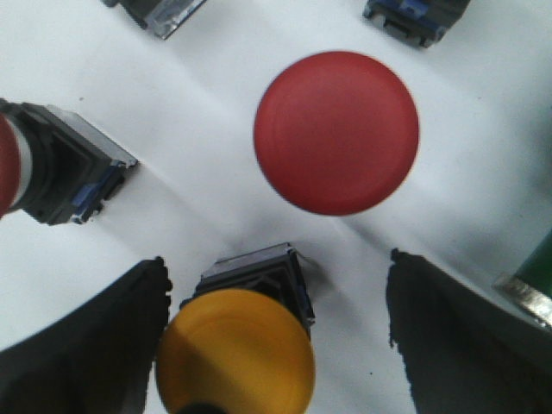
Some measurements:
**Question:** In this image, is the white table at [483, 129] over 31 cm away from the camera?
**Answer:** No.

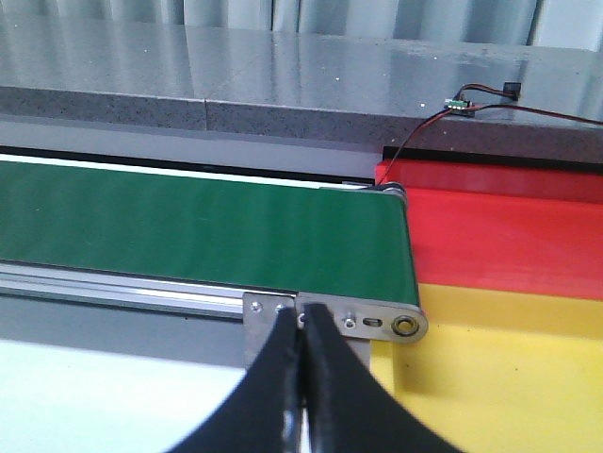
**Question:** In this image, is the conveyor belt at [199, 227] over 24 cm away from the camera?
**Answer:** Yes.

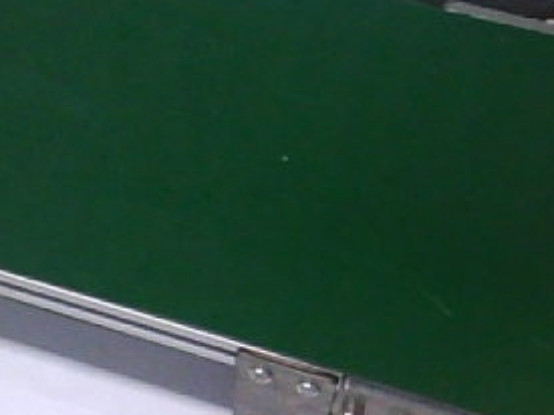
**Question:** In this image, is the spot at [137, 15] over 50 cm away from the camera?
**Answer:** No.

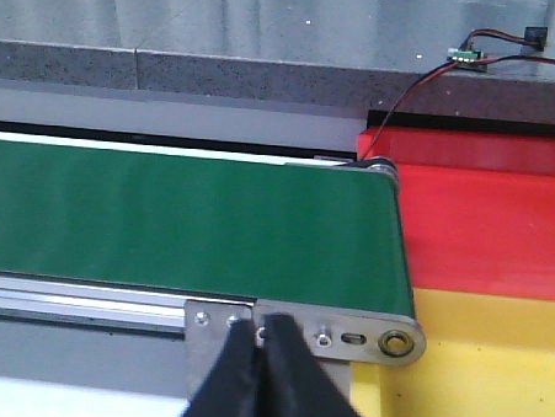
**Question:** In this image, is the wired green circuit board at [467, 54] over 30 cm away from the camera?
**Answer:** Yes.

